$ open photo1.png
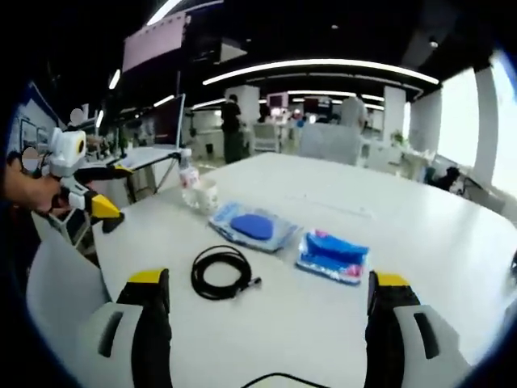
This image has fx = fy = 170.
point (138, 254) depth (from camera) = 12 in.
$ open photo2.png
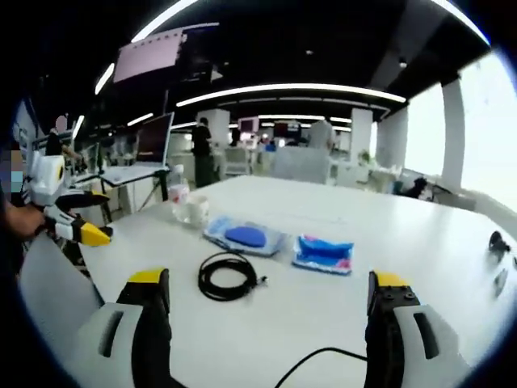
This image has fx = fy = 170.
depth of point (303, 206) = 27 in.
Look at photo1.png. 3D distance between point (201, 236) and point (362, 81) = 236 in.
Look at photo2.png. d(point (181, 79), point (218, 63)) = 114 in.
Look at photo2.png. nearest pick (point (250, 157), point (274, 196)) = Point (274, 196).
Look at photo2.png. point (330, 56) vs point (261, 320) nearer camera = Point (261, 320).
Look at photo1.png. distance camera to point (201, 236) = 15 in.
